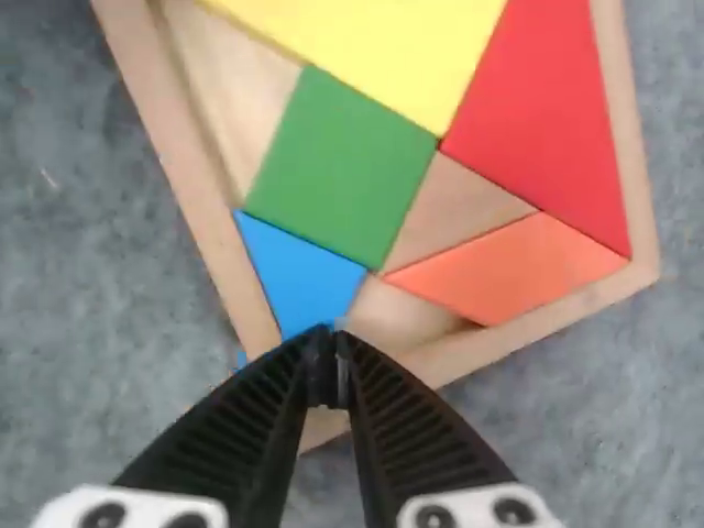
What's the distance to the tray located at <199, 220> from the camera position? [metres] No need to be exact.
Approximately 0.11 metres
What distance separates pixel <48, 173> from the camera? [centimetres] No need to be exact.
Approximately 11 centimetres
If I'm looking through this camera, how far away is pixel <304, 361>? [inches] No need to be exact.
Approximately 4 inches
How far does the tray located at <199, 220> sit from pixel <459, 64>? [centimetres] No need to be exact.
Approximately 7 centimetres
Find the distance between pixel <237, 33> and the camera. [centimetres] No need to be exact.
Approximately 11 centimetres
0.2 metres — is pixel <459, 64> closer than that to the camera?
Yes
